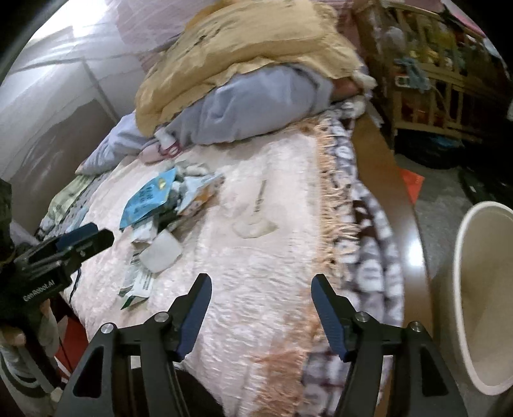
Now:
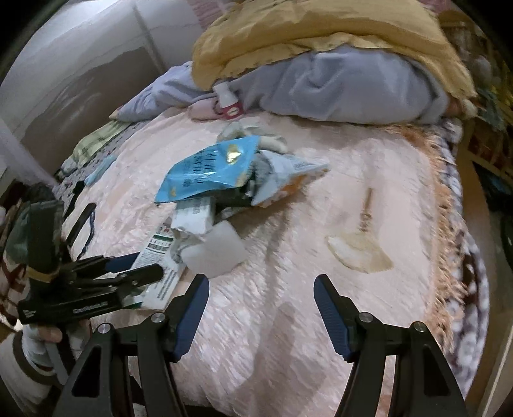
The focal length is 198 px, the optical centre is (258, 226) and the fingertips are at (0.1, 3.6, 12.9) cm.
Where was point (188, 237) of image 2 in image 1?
[142, 245]
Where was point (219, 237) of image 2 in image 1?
[160, 240]
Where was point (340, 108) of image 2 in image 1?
[239, 128]
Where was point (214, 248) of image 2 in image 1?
[159, 249]
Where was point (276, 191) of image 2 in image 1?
[191, 201]
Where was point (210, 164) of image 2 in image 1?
[150, 194]
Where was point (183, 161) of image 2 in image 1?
[133, 197]
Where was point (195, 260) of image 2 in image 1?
[148, 260]
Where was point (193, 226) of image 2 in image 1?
[142, 235]
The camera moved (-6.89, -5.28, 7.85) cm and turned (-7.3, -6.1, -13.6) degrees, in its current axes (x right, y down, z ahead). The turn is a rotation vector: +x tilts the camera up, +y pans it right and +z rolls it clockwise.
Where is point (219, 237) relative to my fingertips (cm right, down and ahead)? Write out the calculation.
Same point in image 1: (160, 240)
Lens distortion: small
Corrected for the turn = (160, 240) rotated by (7.3, 6.1, 13.6) degrees = (187, 195)
Shift in y = 195 - 237 = -42 px
Pixels from centre = 195 - 226 = -31 px
Depth = (focal length · move down - pixels from centre · move ahead) / shift = (198 · (-5.28) - (-31) · 7.85) / (-42) = (-1045.44 - (-243.35)) / (-42) = -802.09 / (-42) = 19.1 cm
Right of the camera = (x - centre x) · depth / focal length = (219 - 258) · 19.1 / 198 = -3.8 cm
Down from the camera = (y - centre y) · depth / focal length = (237 - 226) · 19.1 / 198 = 1.1 cm
Offset = (right, down, depth) - fingertips = (-3.8, 1.1, 19.1) - (0.1, 3.6, 12.9) = (-3.9, -2.5, 6.2) cm
Between the fingers? no
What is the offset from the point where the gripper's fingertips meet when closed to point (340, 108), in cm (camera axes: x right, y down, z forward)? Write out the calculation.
Same point in image 1: (239, 128)
Lens distortion: too large to triangulate
Depth ≈ 23.5 cm
Right of the camera ≈ 12.1 cm
Down from the camera ≈ -17.4 cm
Offset = (right, down, depth) - fingertips = (12.1, -17.4, 23.5) - (0.1, 3.6, 12.9) = (12.0, -21.0, 10.6) cm
Between the fingers? no
